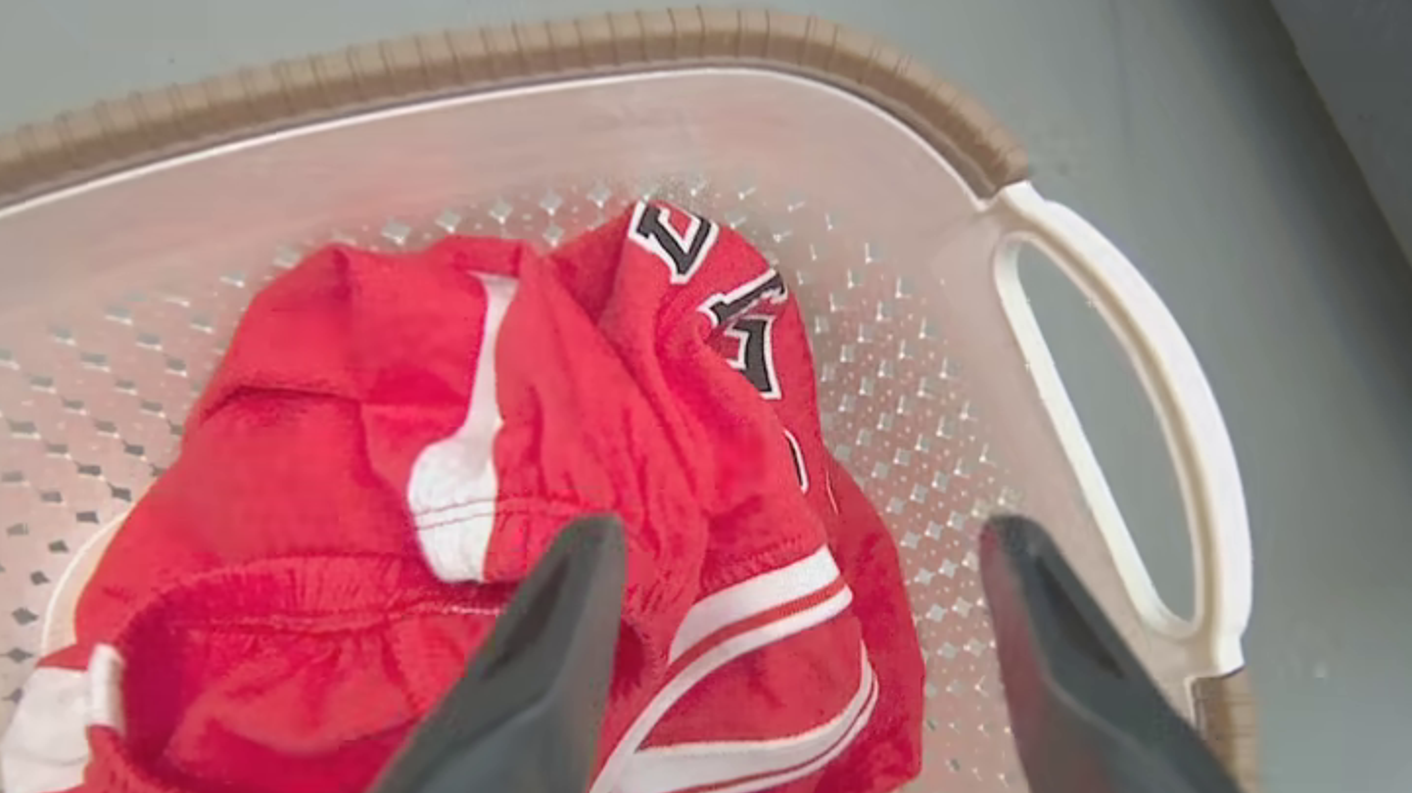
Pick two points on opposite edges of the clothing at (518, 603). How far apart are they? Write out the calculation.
Physical span: about 23.2 cm
Opposite edges: (35, 670), (896, 551)
Apparent span = sqrt((896 - 35)^2 + (670 - 551)^2) = 869 px
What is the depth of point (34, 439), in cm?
22.8
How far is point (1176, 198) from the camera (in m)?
0.413
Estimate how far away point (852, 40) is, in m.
0.205
